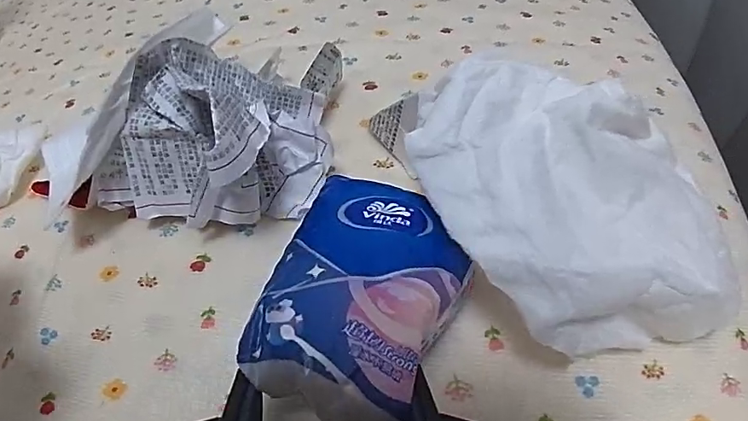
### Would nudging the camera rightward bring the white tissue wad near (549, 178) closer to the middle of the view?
yes

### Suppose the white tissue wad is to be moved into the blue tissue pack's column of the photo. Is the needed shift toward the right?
no

